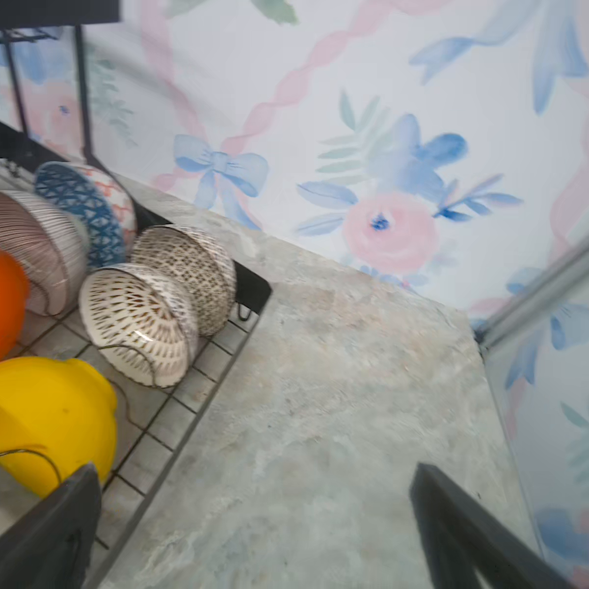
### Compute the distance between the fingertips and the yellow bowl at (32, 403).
The gap is 0.156 m.

